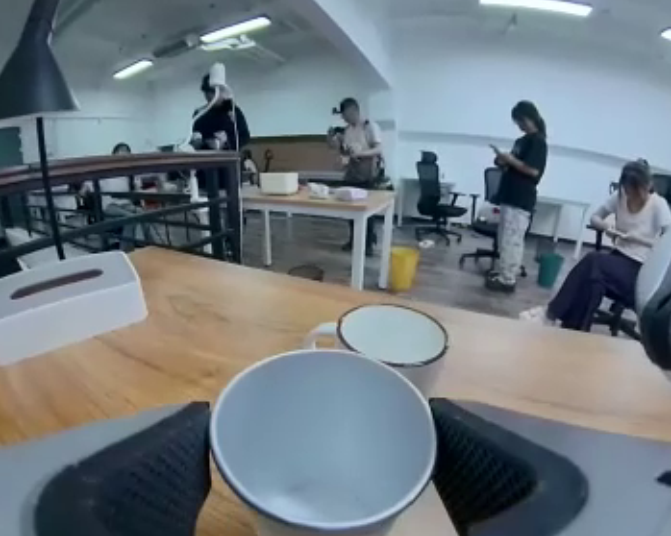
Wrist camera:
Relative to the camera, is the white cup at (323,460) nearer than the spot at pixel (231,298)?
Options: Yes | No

Yes

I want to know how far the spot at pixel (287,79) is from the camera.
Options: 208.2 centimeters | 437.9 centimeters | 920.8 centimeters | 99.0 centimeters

437.9 centimeters

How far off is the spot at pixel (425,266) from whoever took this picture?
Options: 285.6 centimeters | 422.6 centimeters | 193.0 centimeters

285.6 centimeters

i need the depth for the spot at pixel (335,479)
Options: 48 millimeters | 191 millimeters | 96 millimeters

96 millimeters

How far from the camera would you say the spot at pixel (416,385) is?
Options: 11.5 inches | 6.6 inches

6.6 inches

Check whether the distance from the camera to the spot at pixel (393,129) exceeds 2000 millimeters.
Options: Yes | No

Yes

